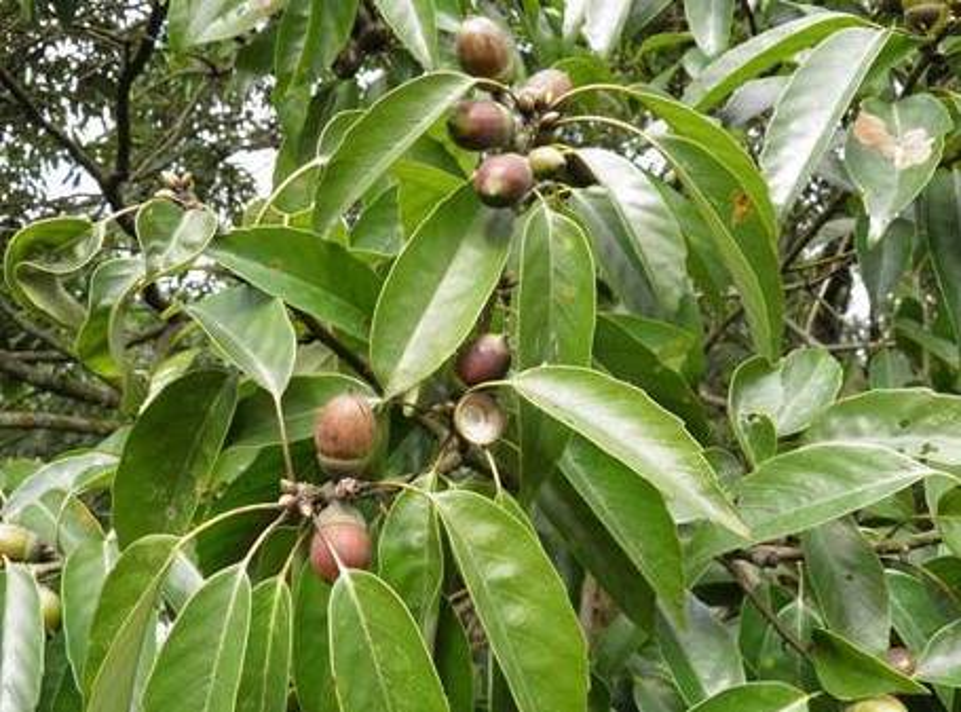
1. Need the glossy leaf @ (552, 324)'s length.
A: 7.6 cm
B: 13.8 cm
A
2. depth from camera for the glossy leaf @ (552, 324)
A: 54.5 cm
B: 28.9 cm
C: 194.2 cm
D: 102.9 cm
A
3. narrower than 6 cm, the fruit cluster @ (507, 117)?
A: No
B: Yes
B
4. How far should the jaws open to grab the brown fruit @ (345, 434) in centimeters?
1.6 cm
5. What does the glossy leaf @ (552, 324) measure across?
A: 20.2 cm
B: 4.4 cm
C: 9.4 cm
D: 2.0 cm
D
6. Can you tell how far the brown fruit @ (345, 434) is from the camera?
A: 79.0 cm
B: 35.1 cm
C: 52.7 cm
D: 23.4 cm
C
